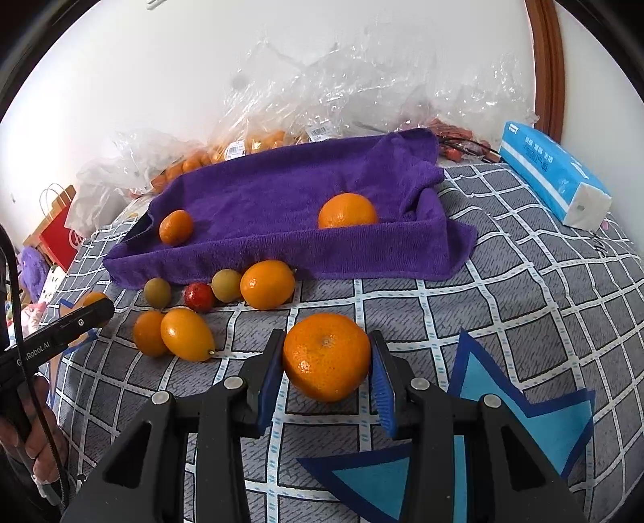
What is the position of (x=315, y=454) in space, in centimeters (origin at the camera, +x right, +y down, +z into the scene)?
(-0.5, 8.4, 9.3)

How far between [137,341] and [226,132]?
417mm

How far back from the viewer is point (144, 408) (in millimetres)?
54

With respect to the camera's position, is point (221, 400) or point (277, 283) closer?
point (221, 400)

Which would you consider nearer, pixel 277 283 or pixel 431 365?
pixel 431 365

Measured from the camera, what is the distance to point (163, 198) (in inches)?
11.22

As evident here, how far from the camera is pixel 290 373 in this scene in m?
0.100

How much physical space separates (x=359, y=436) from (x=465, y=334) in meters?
0.081

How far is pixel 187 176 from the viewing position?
32.4cm

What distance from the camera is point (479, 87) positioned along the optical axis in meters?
0.275

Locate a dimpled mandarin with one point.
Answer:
(327, 362)

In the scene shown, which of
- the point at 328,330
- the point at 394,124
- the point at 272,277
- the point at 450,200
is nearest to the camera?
the point at 328,330

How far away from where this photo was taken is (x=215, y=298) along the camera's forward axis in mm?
173

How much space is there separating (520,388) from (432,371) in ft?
0.181

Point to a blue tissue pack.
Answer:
[551, 173]

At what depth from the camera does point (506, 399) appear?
0.092 m

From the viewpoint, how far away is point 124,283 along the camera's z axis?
199mm

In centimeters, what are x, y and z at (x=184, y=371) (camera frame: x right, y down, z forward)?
(-9.4, 6.4, 13.5)

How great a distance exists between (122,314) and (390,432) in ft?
0.816
